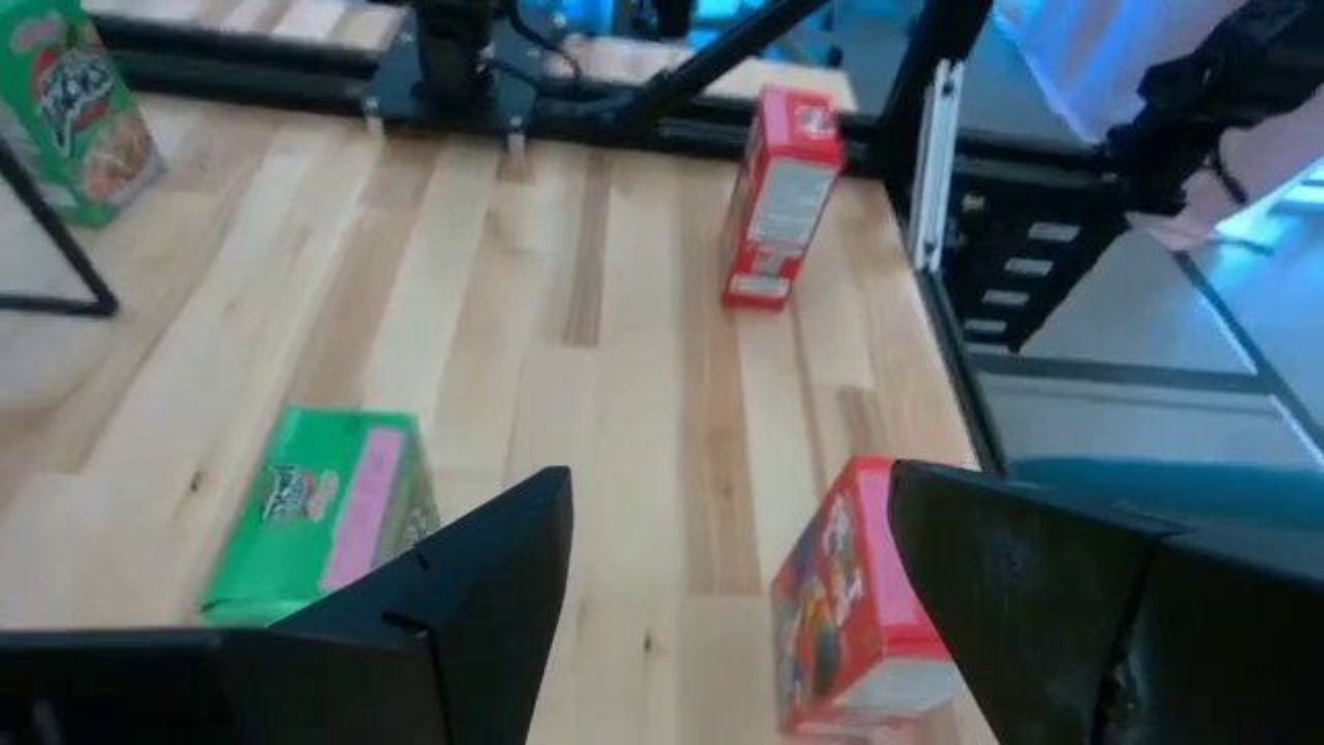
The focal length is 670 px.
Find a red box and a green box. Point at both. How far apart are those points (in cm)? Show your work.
Red box: pixel (793, 152), depth ≈ 36.5 cm
Green box: pixel (75, 133), depth ≈ 38.8 cm
Difference in the image plane ≈ 41.6 cm
Depth difference = 38.8 − 36.5 = 2.3 cm
Straight-line distance = √(difference in the image plane² + depth difference²) = √(41.6² + 2.3²) = 41.7 cm
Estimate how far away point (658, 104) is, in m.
0.53
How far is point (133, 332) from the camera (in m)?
0.37
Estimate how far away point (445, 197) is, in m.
0.48
